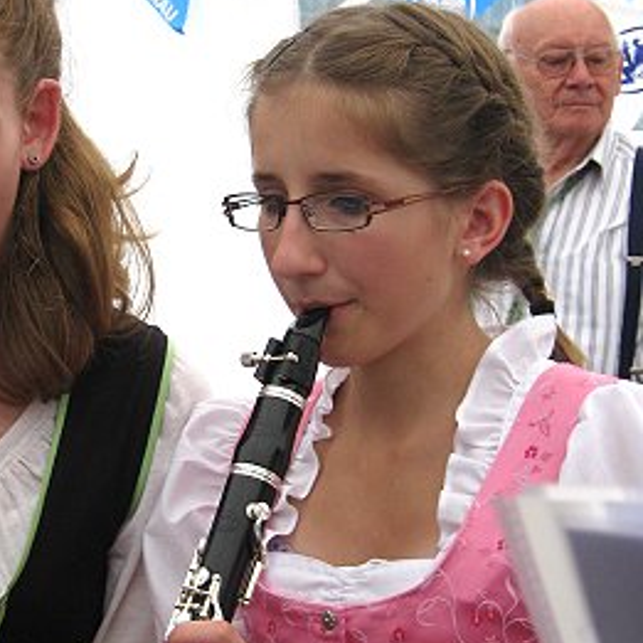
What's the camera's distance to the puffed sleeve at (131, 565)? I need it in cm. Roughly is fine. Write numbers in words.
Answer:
one hundred ninety-seven centimetres
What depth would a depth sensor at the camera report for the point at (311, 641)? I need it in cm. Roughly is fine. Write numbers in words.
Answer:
one hundred eighty-three centimetres
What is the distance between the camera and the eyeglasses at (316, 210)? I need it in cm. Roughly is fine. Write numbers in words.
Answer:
one hundred eighty centimetres
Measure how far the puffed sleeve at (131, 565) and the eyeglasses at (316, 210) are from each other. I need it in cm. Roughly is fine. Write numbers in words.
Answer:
thirty-four centimetres
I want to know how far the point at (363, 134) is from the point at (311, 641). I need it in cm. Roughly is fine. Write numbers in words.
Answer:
thirty-seven centimetres
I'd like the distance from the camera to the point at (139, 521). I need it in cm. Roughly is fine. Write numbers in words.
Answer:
one hundred ninety-seven centimetres
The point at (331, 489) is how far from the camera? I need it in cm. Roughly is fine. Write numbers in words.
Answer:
one hundred ninety-one centimetres
